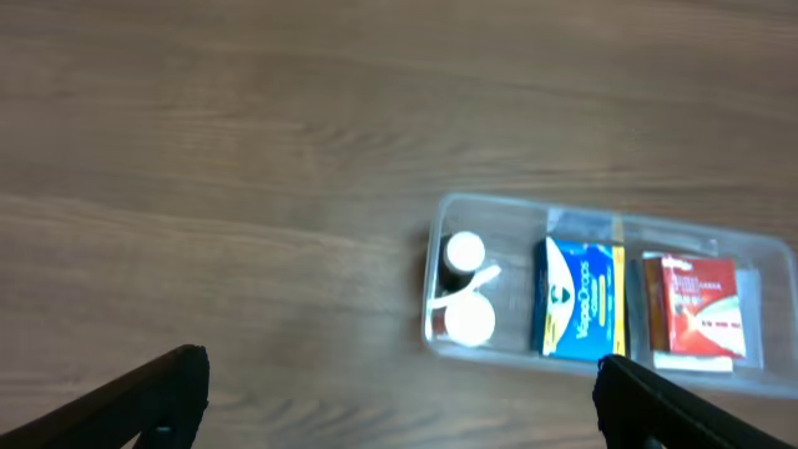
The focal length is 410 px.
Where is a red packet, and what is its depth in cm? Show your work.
Location: (700, 282)
Edges: (697, 259), (708, 355)
Span in the image = √((708 − 697)² + (355 − 259)²) = 97 px
True span ≈ 8.4 cm
Depth = focal length × true span / span in the image = 410 × 8.4 / 97 = 35.5 cm
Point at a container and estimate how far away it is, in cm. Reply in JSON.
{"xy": [511, 223], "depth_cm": 38.4}
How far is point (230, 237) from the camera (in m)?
0.410
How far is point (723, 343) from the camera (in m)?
0.345
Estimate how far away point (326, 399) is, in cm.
37.9
